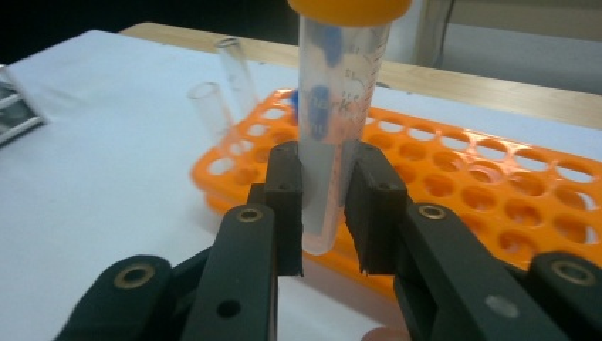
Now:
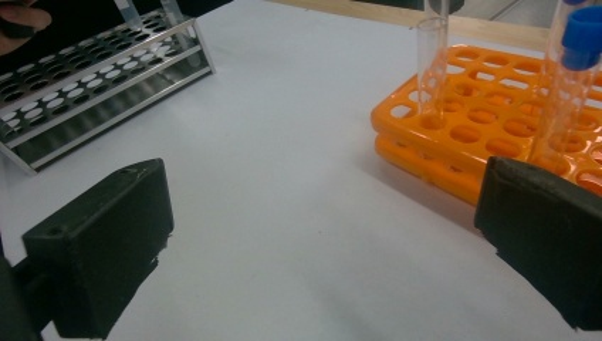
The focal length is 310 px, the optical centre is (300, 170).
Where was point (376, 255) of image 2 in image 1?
hidden
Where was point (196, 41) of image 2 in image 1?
[14, 90]
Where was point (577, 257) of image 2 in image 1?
on the gripper
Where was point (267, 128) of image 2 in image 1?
[102, 188]
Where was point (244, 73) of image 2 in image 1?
[84, 121]
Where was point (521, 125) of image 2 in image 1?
hidden
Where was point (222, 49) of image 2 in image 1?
[61, 92]
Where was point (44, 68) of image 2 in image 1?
out of view
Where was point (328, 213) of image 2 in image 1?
hidden
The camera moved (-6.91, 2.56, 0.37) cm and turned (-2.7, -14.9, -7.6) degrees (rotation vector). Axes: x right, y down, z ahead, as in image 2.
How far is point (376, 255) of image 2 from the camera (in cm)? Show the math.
Same point in image 1: hidden, so can't triangulate
Depth ≈ 19.9 cm
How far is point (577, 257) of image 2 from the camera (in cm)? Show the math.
Same point in image 1: it moves with the camera, so can't triangulate
Depth ≈ 6.1 cm
